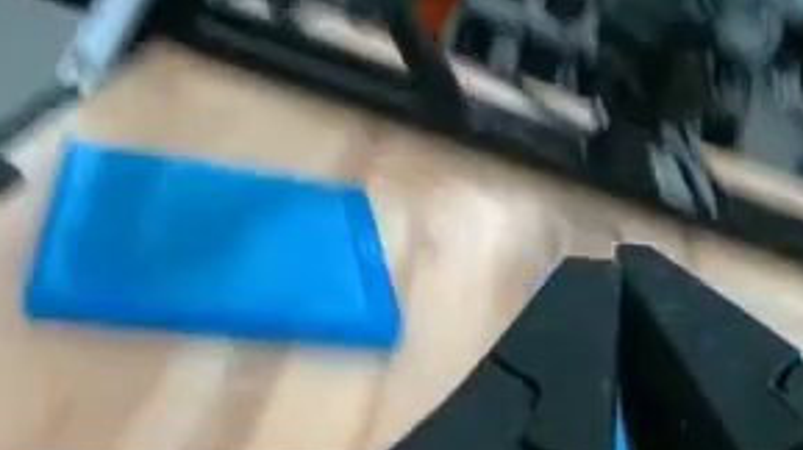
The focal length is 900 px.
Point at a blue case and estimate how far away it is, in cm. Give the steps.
Pixel: (193, 245)
Edge pixels: (43, 228), (383, 264)
Size in the image = sqrt((383 - 43)**2 + (264 - 228)**2) = 342 px
Real size ~ 17.0 cm
Depth = focal length * real size / size in the image = 900 * 17.0 / 342 = 44.7 cm
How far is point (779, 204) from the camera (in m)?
0.784
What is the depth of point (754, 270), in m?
0.680
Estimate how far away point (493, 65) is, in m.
2.295
